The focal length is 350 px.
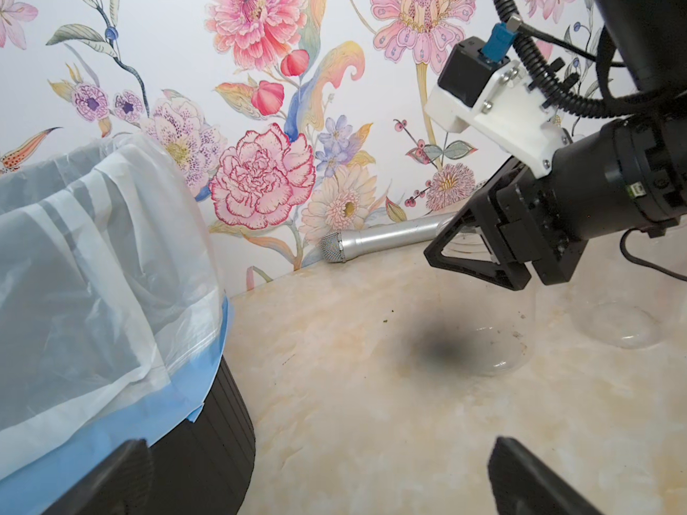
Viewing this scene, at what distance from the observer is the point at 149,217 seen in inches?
8.15

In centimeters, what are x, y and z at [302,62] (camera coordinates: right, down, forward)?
(-5.5, -23.7, 45.7)

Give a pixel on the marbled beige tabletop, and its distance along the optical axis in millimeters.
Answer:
(368, 472), 297 millimeters

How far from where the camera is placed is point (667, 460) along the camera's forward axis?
26.0 centimetres

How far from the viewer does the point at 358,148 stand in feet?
1.73

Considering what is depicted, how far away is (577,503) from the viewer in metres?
0.07

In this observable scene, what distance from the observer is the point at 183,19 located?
39.8 centimetres

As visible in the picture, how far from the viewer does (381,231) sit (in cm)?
54.0

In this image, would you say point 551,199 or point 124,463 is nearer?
point 124,463

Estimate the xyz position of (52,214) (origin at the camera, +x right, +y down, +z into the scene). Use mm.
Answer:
(-132, -18, 151)

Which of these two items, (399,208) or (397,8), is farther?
(399,208)

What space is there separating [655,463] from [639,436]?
0.02 meters

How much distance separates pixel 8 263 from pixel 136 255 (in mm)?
63

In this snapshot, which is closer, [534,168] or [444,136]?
[534,168]

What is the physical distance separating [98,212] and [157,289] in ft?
0.20

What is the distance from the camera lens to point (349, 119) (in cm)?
50.5

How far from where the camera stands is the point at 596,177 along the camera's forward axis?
0.20 m

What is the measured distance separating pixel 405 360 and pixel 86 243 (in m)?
0.31
